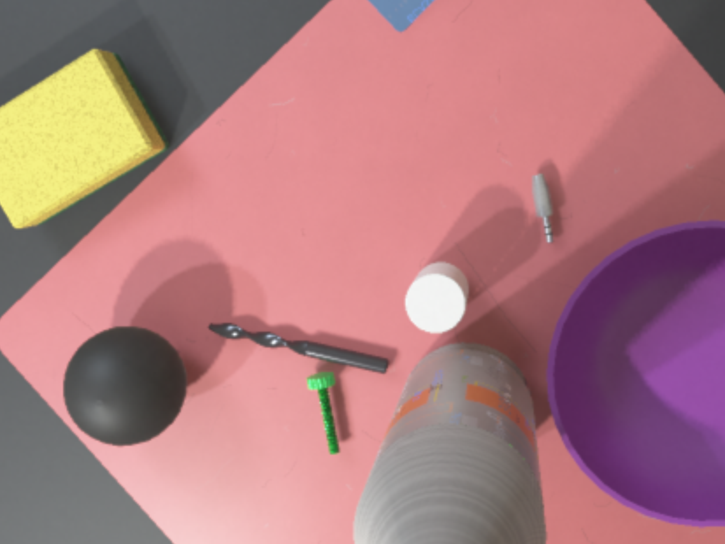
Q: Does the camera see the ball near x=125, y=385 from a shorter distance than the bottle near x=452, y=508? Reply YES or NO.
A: NO.
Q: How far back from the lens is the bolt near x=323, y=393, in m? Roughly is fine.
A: 0.46 m.
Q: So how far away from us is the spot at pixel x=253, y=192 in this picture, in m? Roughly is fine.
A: 0.46 m.
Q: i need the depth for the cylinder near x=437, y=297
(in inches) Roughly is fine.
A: 16 in.
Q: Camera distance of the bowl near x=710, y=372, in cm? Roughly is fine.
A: 43 cm.
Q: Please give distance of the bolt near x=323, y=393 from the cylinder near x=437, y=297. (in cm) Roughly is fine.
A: 9 cm.
